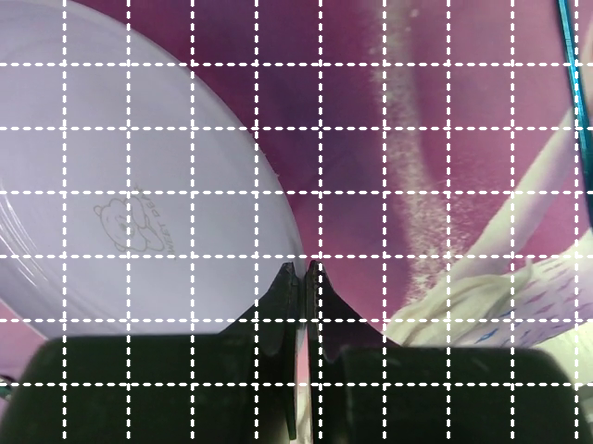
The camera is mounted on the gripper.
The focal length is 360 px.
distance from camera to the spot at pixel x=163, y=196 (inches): 6.3
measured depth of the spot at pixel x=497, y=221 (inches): 7.7
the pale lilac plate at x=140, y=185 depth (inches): 6.3
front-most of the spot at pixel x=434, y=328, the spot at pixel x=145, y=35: spot at pixel x=145, y=35
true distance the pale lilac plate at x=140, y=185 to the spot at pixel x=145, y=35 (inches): 2.6
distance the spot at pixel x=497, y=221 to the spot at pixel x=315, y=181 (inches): 4.0
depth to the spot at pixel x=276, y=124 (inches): 6.7
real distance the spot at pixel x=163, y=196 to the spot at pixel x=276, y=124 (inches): 2.4
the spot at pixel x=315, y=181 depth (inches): 7.2
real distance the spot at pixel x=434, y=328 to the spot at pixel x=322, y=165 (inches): 5.0
